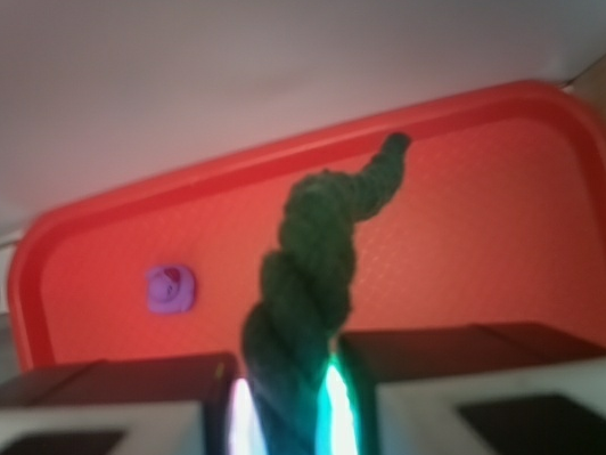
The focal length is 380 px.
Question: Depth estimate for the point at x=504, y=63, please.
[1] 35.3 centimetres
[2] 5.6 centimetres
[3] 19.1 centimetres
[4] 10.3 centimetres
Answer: 3

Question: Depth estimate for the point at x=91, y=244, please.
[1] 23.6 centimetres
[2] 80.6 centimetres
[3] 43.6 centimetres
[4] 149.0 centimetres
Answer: 1

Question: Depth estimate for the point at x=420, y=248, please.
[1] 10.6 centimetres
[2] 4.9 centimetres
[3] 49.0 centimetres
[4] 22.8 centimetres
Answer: 4

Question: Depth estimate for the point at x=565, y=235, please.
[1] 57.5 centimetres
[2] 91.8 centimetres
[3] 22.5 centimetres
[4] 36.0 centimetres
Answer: 3

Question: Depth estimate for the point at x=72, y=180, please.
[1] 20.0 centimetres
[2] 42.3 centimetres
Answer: 1

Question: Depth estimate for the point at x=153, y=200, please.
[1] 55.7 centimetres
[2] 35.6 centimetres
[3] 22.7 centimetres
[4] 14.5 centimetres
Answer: 3

